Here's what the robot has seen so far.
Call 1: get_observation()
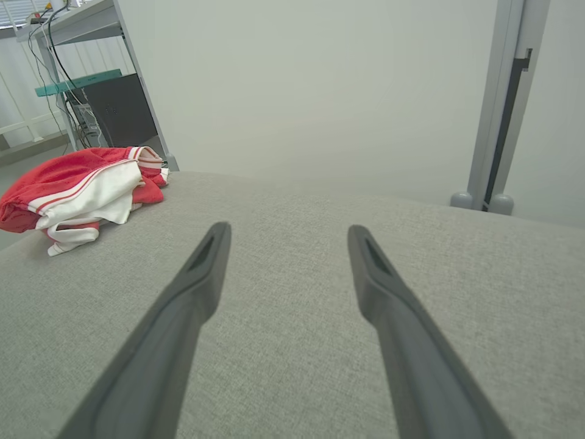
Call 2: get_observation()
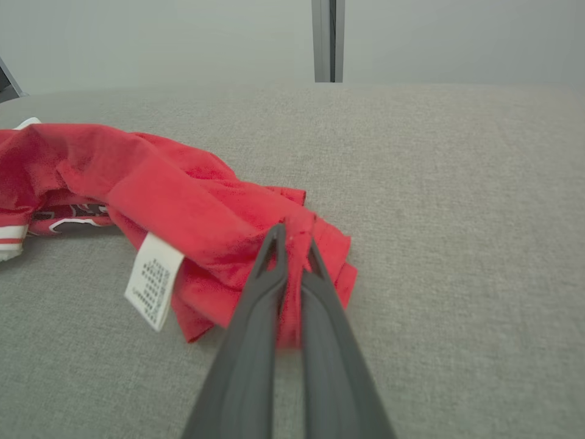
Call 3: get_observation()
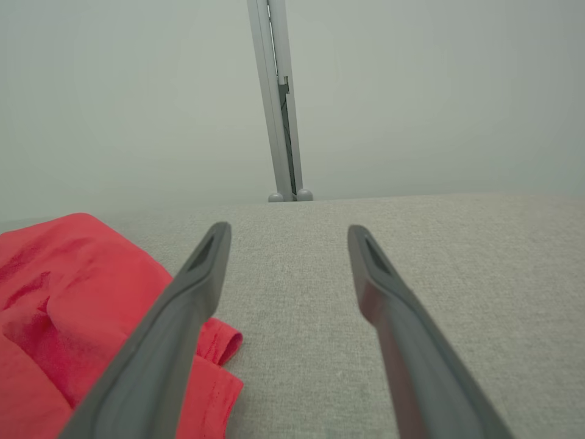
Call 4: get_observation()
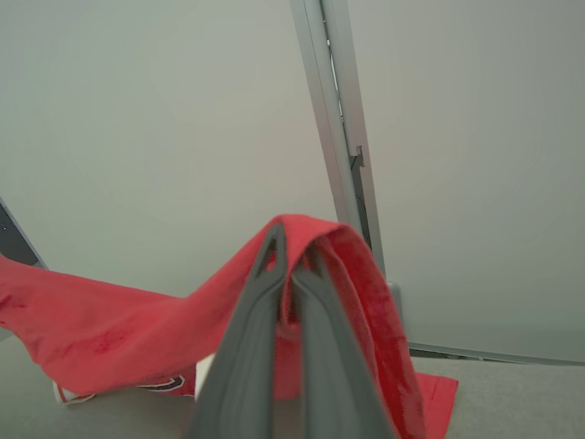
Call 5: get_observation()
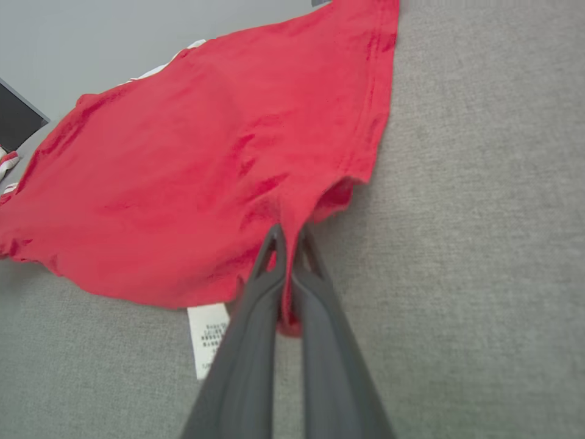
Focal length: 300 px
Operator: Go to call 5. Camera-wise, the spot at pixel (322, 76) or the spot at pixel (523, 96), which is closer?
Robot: Of the two, the spot at pixel (322, 76) and the spot at pixel (523, 96), the one nearest the camera is the spot at pixel (523, 96).
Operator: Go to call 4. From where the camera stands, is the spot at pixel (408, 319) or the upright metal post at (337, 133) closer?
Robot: Between the upright metal post at (337, 133) and the spot at pixel (408, 319), the nearer to the camera turns out to be the upright metal post at (337, 133).
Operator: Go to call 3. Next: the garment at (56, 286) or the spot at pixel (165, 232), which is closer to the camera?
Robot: In the depth comparison of the garment at (56, 286) and the spot at pixel (165, 232), the closer one is the garment at (56, 286).
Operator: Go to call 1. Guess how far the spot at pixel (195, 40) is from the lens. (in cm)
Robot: The distance between the camera and the spot at pixel (195, 40) comes out to 77.2 cm.
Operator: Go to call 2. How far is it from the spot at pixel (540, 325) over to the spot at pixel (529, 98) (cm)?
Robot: The actual distance between the spot at pixel (540, 325) and the spot at pixel (529, 98) is close to 29.2 cm.
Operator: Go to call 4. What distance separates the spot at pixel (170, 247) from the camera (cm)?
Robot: The camera depth at the spot at pixel (170, 247) is 68.5 cm.
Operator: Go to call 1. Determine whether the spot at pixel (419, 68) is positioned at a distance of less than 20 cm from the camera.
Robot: No
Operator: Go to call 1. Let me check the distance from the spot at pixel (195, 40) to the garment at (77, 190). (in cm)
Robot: The spot at pixel (195, 40) and the garment at (77, 190) sit about 58.2 cm from each other.
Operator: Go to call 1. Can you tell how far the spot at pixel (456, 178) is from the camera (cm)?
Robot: Relative to the camera, the spot at pixel (456, 178) sits at a depth of 59.8 cm.
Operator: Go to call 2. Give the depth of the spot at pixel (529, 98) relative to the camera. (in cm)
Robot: The camera is separated from the spot at pixel (529, 98) by 32.1 cm.
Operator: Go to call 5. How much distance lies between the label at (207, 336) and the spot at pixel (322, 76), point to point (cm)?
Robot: The spot at pixel (322, 76) lies at a distance from the label at (207, 336) of about 18.7 cm.
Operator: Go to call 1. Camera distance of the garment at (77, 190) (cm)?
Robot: The camera sees the garment at (77, 190) at a depth of 38.5 cm.
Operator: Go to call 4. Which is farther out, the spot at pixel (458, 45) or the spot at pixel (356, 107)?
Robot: Of the spot at pixel (458, 45) and the spot at pixel (356, 107), the more distant from the viewpoint is the spot at pixel (356, 107).
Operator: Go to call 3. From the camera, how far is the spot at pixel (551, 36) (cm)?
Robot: The distance between the lens and the spot at pixel (551, 36) is 50.6 cm.
